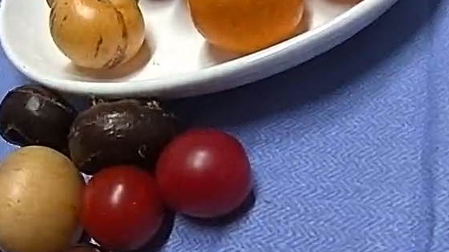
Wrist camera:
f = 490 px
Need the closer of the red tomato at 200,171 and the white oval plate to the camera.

The red tomato.

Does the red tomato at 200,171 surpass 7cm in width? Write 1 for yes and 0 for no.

0

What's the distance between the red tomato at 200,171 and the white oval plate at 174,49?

8.7cm.

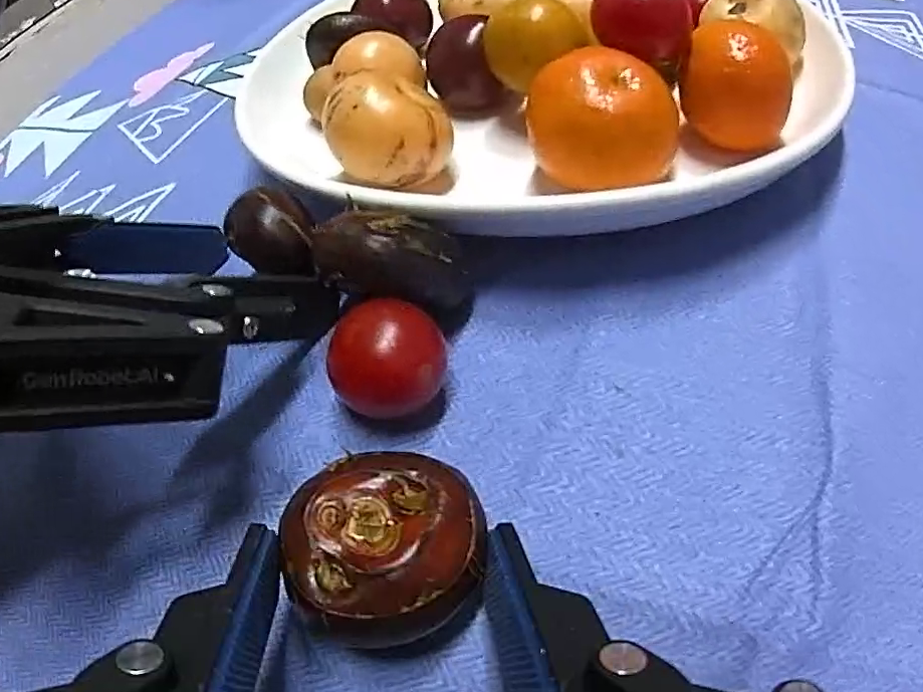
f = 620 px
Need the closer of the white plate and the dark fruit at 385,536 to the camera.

The dark fruit.

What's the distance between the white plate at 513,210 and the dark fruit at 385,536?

8.7cm.

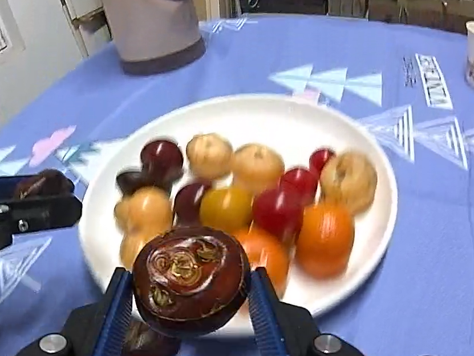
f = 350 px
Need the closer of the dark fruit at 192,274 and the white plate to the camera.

The dark fruit.

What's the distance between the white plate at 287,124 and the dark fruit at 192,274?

26.7cm.

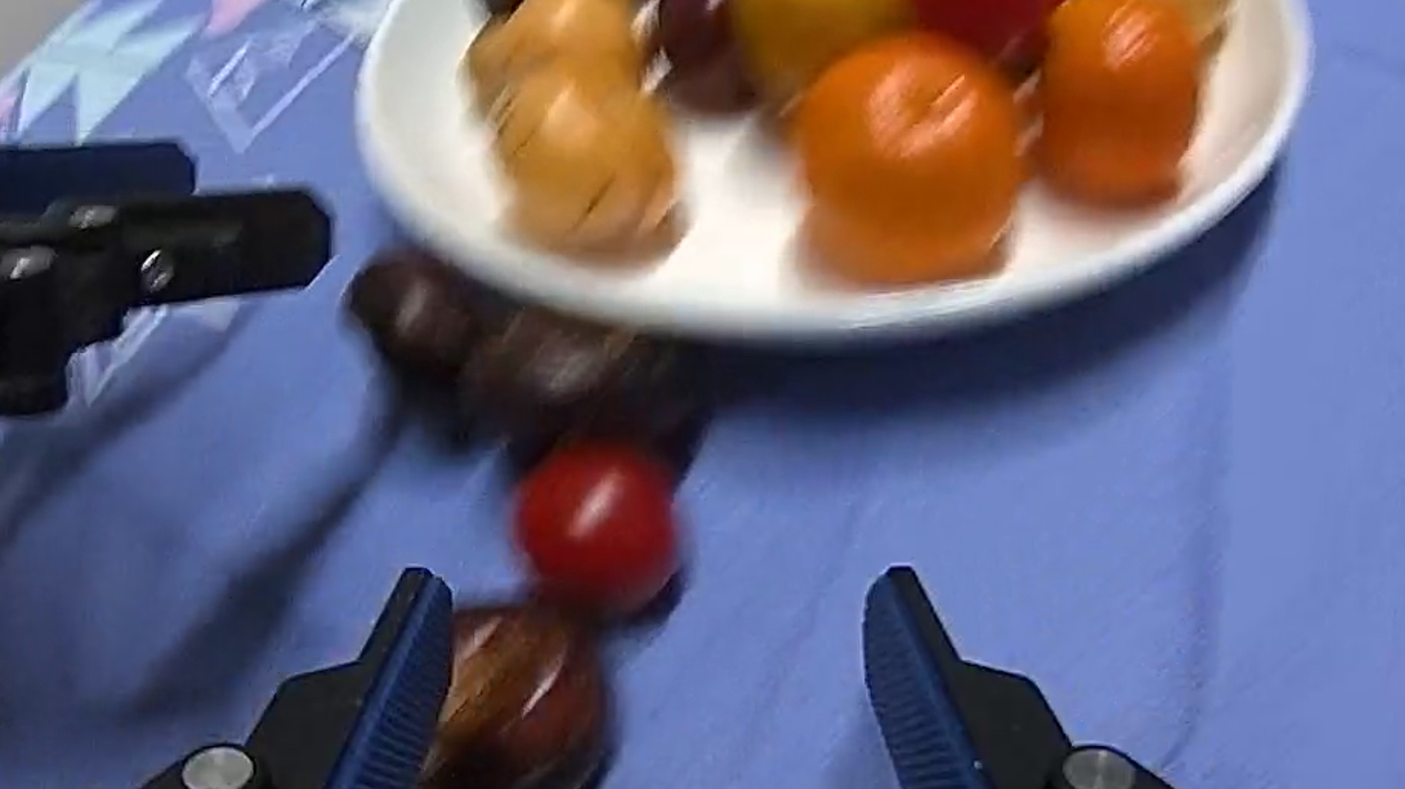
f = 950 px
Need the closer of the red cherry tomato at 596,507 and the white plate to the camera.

The red cherry tomato.

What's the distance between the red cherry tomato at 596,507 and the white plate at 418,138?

12.9cm.

